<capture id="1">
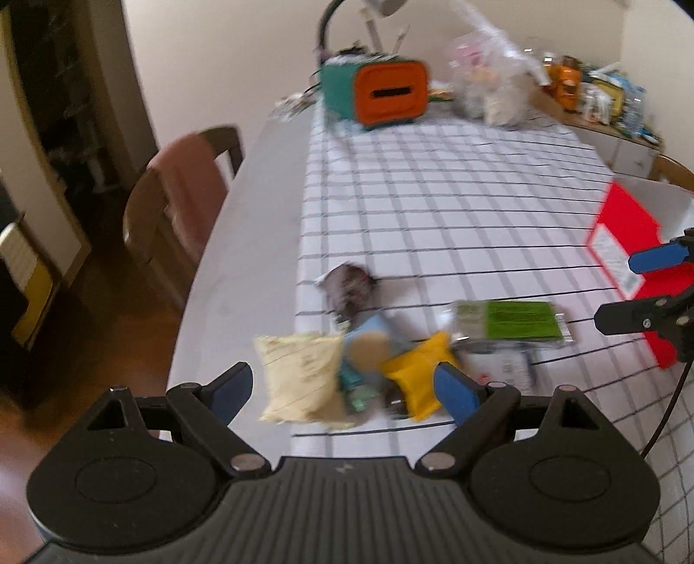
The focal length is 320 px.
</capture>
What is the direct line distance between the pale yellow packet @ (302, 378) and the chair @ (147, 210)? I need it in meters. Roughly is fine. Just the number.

0.46

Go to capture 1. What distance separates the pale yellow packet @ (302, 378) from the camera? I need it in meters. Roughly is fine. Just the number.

0.20

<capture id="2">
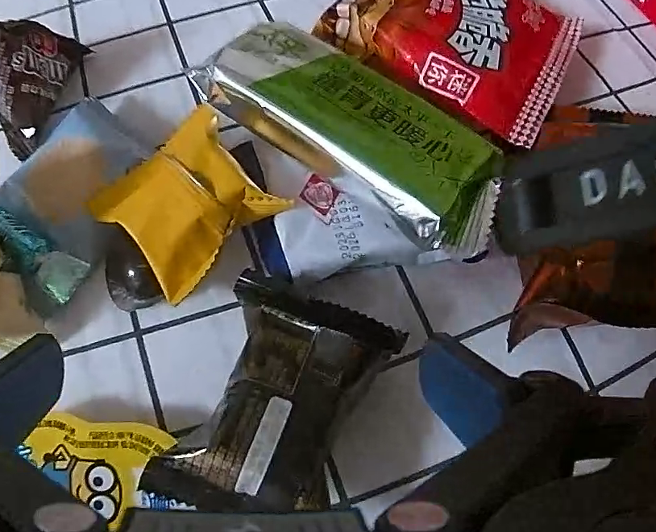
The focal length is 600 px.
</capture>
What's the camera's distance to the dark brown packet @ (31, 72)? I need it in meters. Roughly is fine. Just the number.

0.22

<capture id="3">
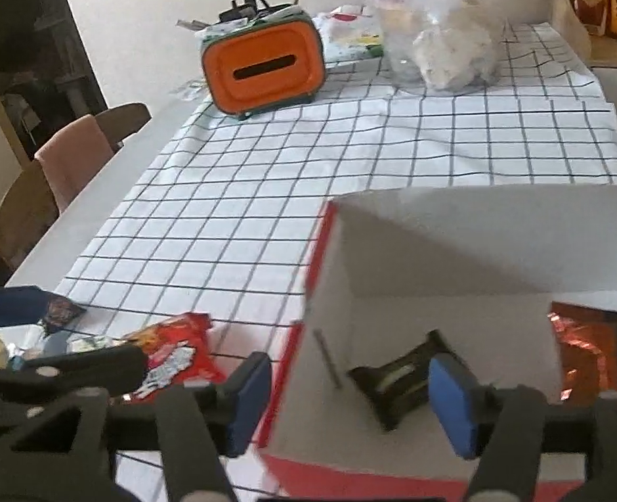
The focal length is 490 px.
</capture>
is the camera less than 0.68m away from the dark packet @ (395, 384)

yes

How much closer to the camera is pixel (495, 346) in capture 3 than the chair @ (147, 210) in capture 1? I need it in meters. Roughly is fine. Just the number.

0.11

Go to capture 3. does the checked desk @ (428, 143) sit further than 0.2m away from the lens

yes

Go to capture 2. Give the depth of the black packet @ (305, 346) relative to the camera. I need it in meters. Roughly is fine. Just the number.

0.17

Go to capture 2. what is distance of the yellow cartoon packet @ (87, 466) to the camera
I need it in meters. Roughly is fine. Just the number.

0.17

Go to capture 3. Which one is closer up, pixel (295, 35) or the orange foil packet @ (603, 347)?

orange foil packet @ (603, 347)

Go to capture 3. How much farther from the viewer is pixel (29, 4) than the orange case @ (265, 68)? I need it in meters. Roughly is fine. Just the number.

1.94

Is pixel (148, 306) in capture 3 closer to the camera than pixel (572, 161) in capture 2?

no

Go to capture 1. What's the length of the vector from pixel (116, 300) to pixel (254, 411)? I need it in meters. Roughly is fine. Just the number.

1.62

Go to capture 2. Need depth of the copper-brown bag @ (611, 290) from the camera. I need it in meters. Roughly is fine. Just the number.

0.18

